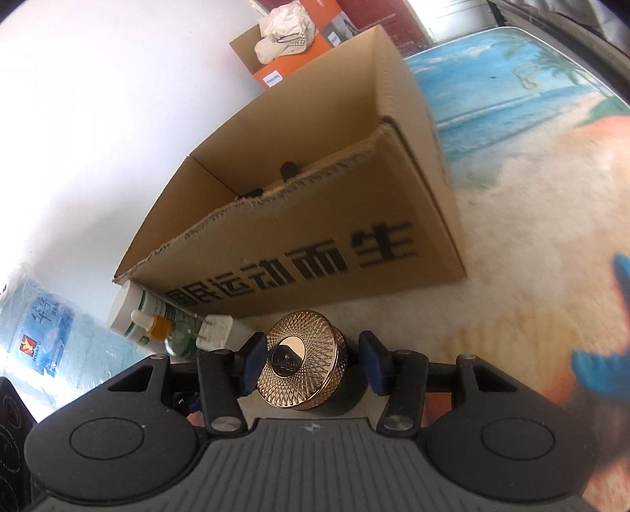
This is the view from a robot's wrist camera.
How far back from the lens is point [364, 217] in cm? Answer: Approx. 12.4 centimeters.
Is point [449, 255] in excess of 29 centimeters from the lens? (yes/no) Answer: No.
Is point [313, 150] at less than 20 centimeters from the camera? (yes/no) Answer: No.
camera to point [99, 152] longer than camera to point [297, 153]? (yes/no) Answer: Yes.
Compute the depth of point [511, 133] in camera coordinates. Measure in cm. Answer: Approx. 18.5 centimeters.
